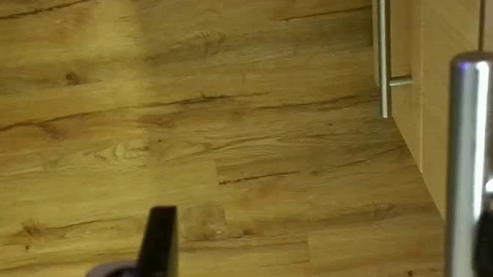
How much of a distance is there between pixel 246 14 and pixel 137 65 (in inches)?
7.85

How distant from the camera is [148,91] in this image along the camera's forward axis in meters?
0.94

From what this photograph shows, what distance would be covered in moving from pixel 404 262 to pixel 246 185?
346 mm

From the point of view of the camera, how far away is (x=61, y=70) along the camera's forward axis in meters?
0.93

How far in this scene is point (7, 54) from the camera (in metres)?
0.92

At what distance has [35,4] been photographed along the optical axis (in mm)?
884

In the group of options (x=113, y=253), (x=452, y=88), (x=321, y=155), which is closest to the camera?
(x=452, y=88)

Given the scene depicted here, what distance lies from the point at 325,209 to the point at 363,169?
4.15 inches

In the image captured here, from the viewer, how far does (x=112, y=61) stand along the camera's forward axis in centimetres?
92.0

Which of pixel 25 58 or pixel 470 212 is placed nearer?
pixel 470 212

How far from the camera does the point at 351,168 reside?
98.6 centimetres

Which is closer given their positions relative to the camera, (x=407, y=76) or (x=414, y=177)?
(x=407, y=76)

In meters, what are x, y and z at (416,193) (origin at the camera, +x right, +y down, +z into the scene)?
(0.304, 0.100, 1.003)

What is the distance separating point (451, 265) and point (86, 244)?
1013mm

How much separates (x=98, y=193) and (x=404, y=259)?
0.60 m

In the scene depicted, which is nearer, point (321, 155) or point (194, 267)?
point (321, 155)

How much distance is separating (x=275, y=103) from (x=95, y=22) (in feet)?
1.06

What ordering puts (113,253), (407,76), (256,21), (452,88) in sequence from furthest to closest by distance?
(113,253) → (256,21) → (407,76) → (452,88)

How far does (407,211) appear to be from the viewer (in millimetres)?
1022

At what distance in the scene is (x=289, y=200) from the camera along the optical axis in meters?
1.02

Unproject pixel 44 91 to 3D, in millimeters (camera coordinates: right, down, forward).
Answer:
(-347, -80, 949)

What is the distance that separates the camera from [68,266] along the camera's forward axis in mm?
1117

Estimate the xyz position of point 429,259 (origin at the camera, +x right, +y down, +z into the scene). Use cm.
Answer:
(34.8, 23.2, 106.5)
